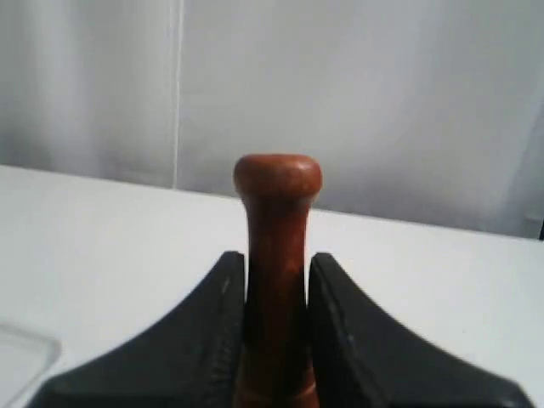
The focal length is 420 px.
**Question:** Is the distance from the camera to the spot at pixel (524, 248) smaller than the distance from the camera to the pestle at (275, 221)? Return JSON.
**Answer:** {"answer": false}

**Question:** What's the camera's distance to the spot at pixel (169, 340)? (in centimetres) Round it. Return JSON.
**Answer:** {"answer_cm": 7}

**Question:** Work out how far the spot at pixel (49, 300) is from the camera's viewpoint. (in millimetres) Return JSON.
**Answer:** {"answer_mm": 408}

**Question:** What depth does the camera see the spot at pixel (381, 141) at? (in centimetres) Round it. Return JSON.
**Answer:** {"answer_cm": 67}

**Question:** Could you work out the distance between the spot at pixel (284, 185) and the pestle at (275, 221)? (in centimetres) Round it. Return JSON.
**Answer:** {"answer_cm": 1}

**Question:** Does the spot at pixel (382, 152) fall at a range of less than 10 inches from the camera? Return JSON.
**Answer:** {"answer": false}

